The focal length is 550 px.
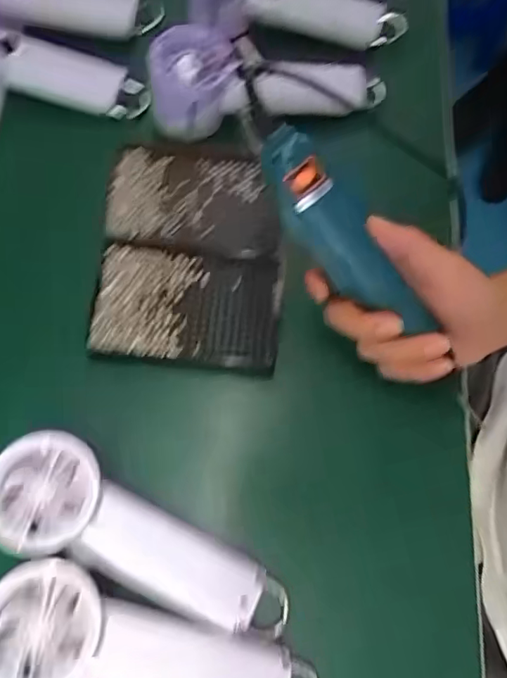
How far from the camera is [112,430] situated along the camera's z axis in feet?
2.983

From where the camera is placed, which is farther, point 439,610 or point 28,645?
point 439,610

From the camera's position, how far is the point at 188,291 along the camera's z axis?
416 mm

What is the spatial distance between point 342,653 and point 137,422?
1.730 feet

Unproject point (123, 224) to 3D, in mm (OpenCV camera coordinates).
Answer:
(-102, -89, 425)

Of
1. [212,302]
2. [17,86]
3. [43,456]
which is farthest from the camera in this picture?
[17,86]

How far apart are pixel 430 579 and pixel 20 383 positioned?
2.032 feet

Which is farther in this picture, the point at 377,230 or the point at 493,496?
the point at 493,496

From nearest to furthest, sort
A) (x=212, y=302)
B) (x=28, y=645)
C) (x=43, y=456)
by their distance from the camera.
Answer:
(x=28, y=645), (x=43, y=456), (x=212, y=302)

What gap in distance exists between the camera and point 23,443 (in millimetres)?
326

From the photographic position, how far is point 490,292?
36.8 cm

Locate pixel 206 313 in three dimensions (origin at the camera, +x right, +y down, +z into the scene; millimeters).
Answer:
(-35, -19, 411)

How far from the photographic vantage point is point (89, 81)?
48.1cm

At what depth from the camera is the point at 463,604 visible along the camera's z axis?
1.589 feet

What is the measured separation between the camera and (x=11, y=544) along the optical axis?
1.005ft

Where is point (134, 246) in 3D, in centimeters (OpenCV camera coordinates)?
(-9.2, -7.2, 42.0)

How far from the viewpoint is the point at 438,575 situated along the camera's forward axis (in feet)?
1.637

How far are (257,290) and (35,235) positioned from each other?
14.06 inches

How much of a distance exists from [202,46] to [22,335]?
0.493 m

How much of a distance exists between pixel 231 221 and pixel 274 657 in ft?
0.987

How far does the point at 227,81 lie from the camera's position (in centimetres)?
43.8

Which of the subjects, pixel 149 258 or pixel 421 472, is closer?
pixel 149 258

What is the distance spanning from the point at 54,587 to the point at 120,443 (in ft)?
2.055
